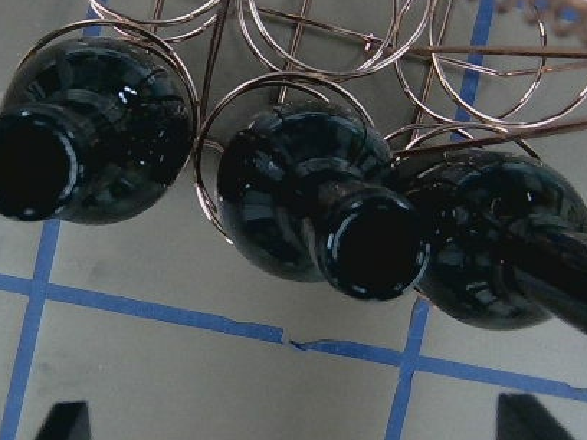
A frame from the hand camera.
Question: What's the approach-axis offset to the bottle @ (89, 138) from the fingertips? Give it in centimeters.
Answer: about 1.3 centimeters

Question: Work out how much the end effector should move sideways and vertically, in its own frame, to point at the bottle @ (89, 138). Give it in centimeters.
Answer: left by 4.9 centimeters / up by 6.5 centimeters

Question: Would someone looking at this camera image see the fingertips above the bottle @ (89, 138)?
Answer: no

